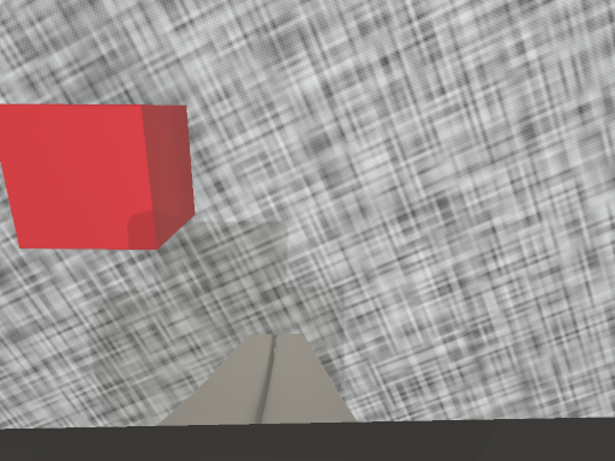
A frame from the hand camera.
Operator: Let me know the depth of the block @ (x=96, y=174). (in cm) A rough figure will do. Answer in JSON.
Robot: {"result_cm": 15}
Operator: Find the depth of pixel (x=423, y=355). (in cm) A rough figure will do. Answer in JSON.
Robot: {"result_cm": 24}
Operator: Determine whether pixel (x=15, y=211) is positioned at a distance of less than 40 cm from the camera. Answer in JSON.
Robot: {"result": true}
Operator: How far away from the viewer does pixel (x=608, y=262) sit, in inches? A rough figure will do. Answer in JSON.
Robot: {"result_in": 9}
